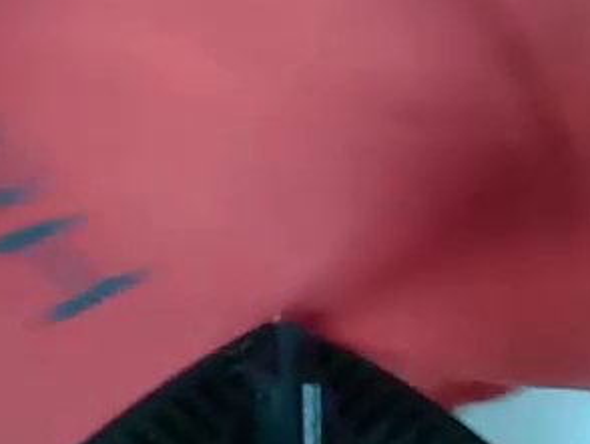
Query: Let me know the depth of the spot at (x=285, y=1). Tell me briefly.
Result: It's roughly 12.2 cm from the lens.
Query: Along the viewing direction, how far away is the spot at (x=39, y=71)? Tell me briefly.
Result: The camera is 12.8 cm from the spot at (x=39, y=71).
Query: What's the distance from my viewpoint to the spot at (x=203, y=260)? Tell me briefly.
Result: Somewhere near 14.2 cm.
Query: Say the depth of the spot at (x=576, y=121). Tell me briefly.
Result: Somewhere near 12.9 cm.
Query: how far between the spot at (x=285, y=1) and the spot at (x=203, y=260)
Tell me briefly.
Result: I'd say 4.3 cm.
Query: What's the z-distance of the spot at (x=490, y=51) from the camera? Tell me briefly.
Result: Maybe 12.4 cm.
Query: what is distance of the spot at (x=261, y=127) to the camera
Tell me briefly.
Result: 13.1 cm.
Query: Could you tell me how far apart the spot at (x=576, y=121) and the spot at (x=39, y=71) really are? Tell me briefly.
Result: Looks like 7.6 cm.
